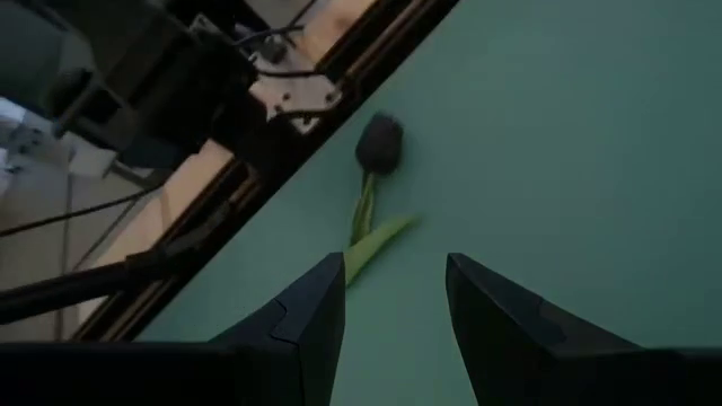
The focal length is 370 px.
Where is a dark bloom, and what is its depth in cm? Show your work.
Pixel: (379, 142)
Endpoints: (375, 173), (383, 113)
Span in pixels = √((383 − 375)² + (173 − 113)²) = 61 px
Physical span ≈ 4.6 cm
Distance = focal length × physical span / span in pixels = 370 × 4.6 / 61 = 27.9 cm
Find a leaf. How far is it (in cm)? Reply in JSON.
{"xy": [364, 249], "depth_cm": 25.9}
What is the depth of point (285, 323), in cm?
6.5
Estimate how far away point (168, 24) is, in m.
0.233
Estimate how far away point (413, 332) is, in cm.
22.4
